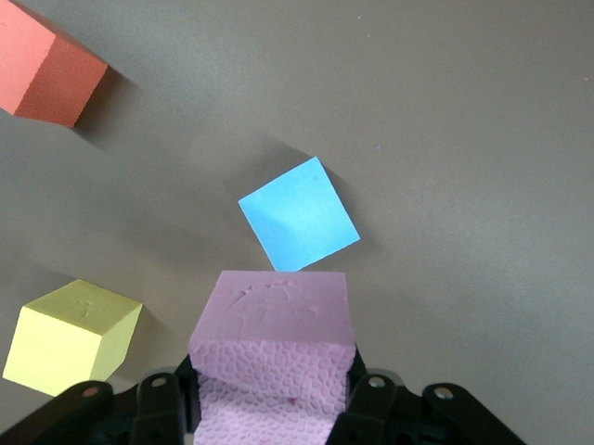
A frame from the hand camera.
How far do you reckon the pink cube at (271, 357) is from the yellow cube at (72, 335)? They're about 19.8 cm apart.
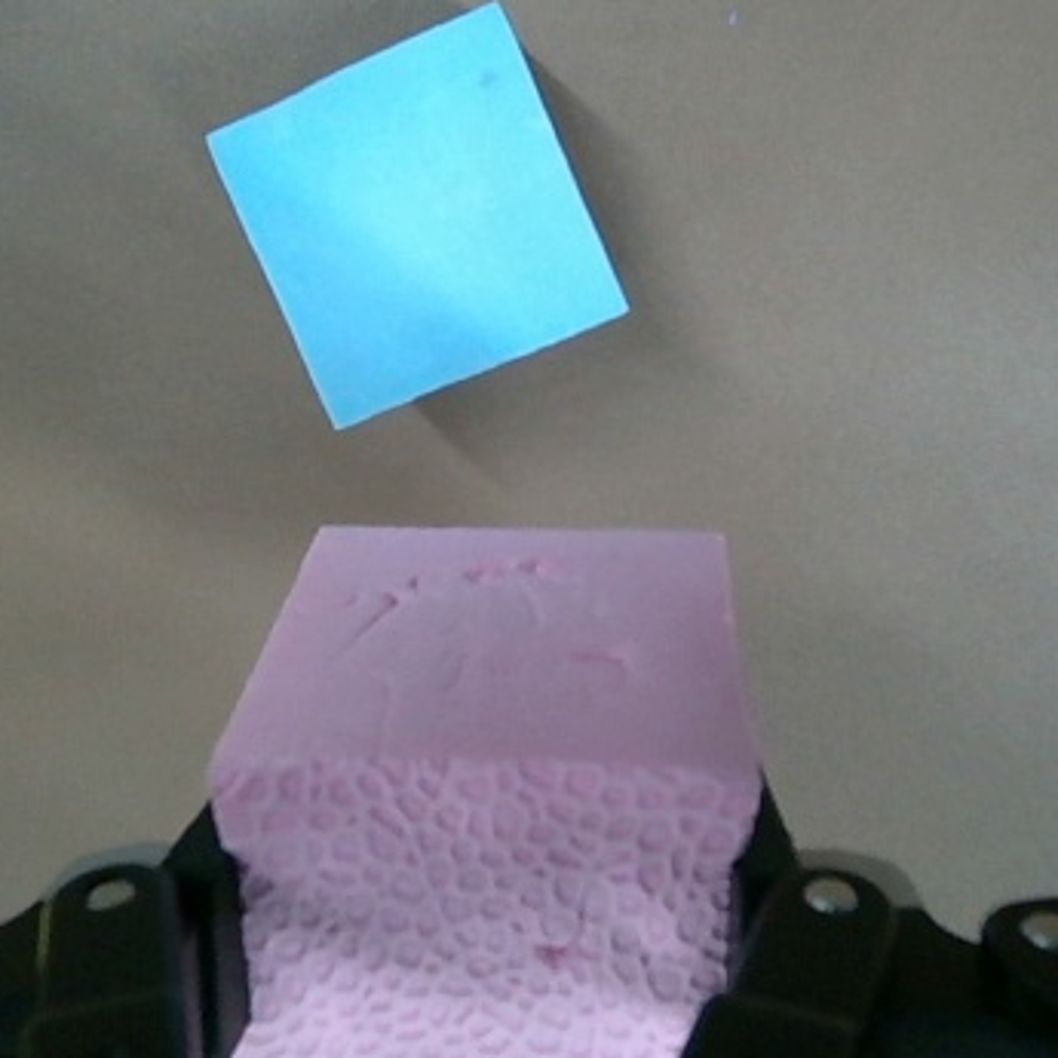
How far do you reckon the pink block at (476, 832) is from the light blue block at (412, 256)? They're about 12.0 cm apart.
